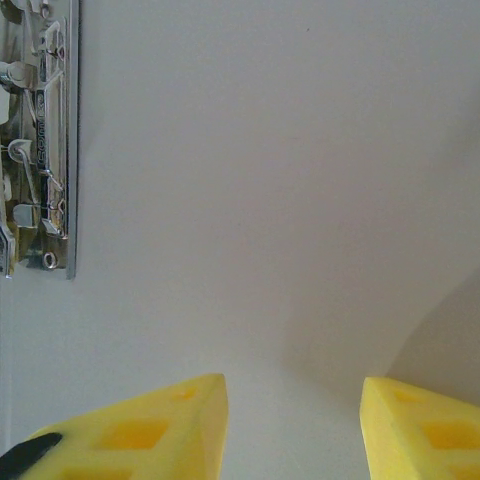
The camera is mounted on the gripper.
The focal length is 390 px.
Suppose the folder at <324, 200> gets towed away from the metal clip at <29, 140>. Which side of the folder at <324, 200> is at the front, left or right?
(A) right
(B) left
(A)

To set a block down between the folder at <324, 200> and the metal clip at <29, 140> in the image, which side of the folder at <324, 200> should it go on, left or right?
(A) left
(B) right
(A)

